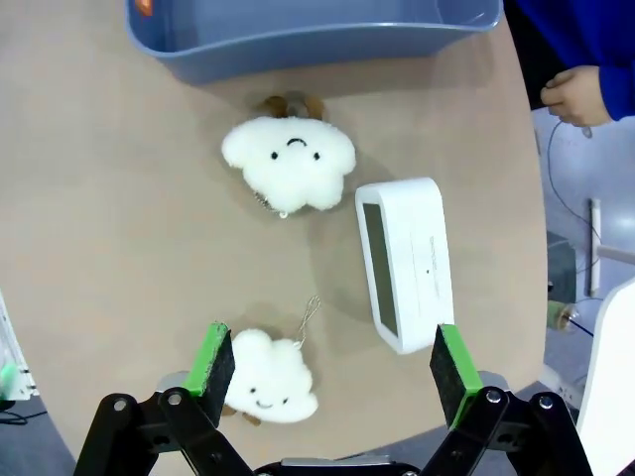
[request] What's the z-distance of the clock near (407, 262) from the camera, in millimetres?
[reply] Roughly 255mm from the viewpoint.
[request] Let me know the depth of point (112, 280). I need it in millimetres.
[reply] Its depth is about 287mm.
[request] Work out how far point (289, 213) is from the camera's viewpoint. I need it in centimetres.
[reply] 30.5cm, roughly.
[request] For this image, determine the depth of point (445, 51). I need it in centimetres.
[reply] The camera is 30.7cm from point (445, 51).
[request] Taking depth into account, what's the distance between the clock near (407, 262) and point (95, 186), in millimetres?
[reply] Roughly 270mm in a straight line.
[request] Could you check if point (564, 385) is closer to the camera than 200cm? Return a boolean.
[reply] True
